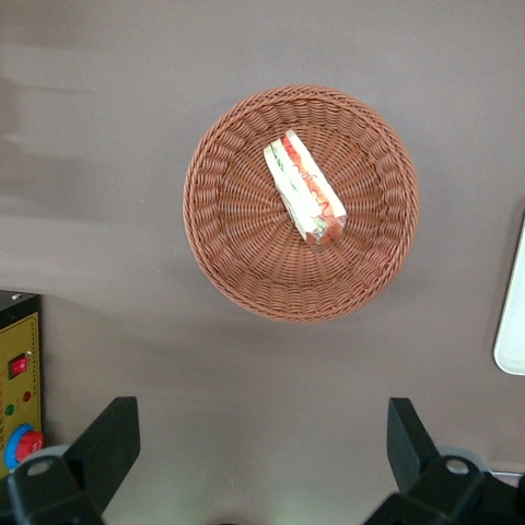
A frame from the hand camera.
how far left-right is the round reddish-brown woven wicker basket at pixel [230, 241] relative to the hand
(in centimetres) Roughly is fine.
Looks like 8cm left.

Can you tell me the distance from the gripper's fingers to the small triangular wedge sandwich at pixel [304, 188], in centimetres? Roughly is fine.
Something like 35cm.

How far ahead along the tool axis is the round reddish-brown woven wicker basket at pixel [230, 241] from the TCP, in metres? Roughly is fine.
Looks like 0.43m.

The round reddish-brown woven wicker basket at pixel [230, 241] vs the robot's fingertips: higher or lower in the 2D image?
The round reddish-brown woven wicker basket at pixel [230, 241] is higher in the 2D image.

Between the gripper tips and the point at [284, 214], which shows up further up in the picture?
The point at [284, 214] is further up in the picture.

